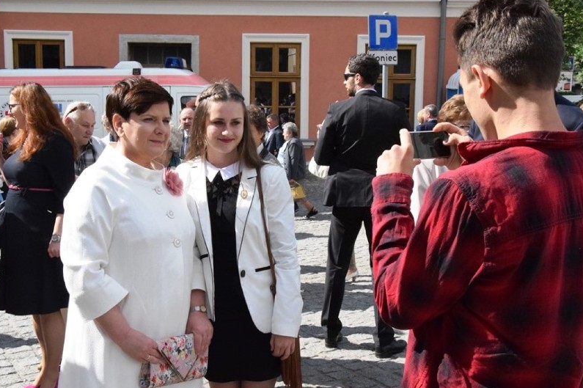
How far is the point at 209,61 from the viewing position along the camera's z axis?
17938 mm

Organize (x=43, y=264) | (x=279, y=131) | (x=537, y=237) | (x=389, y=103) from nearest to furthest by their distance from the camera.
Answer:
(x=537, y=237)
(x=43, y=264)
(x=389, y=103)
(x=279, y=131)

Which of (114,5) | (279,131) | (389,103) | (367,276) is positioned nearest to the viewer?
(389,103)

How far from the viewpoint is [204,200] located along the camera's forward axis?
2863 mm

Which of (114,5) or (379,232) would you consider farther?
(114,5)

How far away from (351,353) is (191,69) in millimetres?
13930

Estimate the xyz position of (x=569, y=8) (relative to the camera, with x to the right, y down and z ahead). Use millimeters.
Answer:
(9796, -6539, 24559)

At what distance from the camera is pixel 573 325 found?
4.81ft

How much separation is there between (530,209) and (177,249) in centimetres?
146

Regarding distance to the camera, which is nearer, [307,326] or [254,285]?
[254,285]

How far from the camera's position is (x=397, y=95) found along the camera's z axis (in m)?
18.6

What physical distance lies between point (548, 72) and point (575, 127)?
2.02m

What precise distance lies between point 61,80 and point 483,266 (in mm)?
13652

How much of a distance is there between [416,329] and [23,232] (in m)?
3.28

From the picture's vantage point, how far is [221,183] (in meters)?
2.94

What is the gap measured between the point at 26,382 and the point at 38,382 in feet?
1.26

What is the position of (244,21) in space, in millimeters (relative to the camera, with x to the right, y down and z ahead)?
(-1201, -4409, 17851)

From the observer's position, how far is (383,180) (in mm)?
1640

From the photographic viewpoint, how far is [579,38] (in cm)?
2396

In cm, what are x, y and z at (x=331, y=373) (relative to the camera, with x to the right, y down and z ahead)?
(27, 122, 477)

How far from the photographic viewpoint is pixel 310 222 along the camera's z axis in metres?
11.7

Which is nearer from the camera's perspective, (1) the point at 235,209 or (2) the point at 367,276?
(1) the point at 235,209

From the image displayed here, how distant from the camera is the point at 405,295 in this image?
147cm
